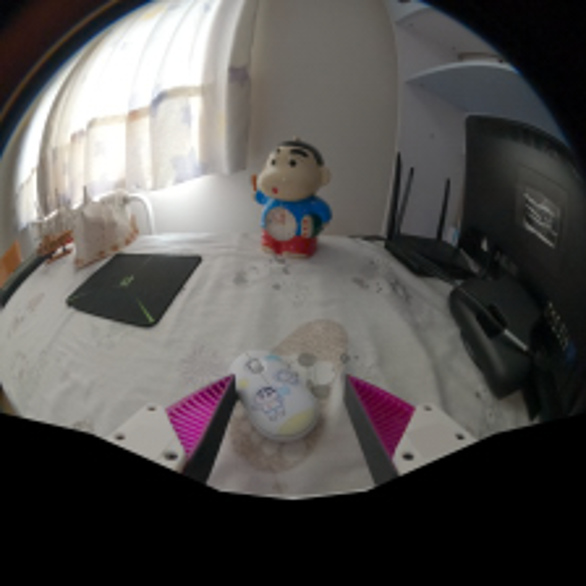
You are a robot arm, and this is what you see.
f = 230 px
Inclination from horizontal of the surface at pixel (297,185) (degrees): 87°
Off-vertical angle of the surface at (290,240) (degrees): 5°
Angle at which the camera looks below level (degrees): 36°
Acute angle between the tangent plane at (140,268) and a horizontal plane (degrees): 0°
